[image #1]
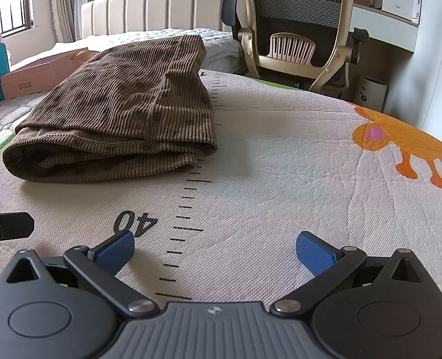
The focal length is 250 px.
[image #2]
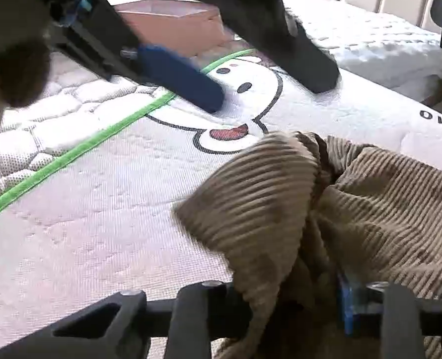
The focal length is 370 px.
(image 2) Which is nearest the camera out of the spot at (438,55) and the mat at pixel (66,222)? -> mat at pixel (66,222)
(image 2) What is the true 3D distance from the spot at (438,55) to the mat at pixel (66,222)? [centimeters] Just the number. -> 98.8
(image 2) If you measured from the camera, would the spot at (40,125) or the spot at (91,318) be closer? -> spot at (91,318)
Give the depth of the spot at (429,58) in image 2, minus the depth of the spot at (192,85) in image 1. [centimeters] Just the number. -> 56.6
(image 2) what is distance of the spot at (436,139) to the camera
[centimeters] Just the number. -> 32.5
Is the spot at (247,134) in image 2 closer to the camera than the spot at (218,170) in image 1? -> No.
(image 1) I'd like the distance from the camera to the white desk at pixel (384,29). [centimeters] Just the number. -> 90.1
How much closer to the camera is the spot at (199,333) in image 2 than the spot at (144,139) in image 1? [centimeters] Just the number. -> 11.8
